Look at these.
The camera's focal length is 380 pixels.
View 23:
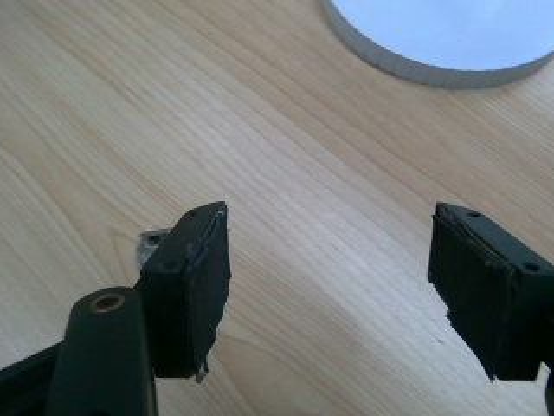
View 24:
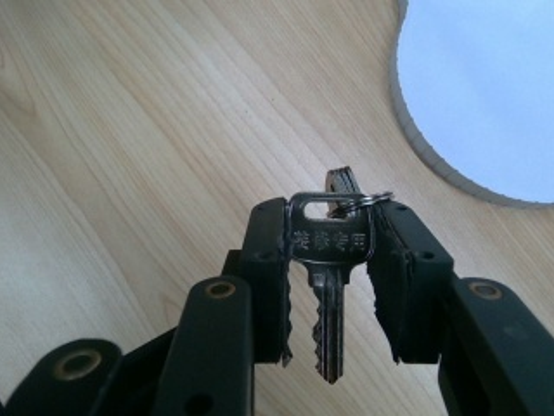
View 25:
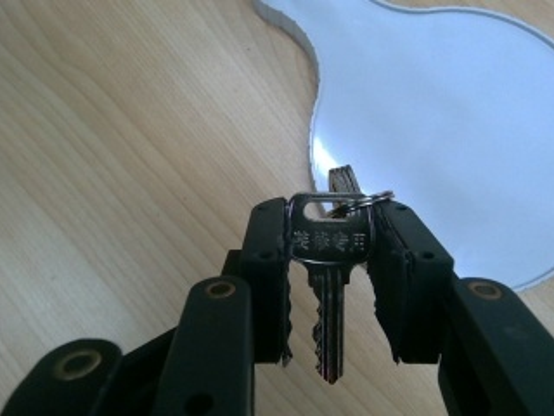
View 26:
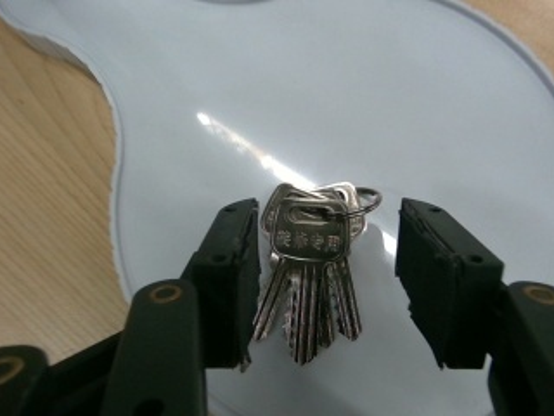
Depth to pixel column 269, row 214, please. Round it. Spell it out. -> eleven centimetres
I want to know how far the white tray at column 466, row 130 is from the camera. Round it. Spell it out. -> thirteen centimetres
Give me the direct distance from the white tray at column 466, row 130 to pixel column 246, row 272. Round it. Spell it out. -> ten centimetres
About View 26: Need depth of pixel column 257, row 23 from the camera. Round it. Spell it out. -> fourteen centimetres
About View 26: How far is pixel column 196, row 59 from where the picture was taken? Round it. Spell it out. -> fourteen centimetres
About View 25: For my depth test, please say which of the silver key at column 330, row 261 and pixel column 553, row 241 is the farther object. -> pixel column 553, row 241
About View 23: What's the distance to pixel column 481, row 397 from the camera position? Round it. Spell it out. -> sixteen centimetres
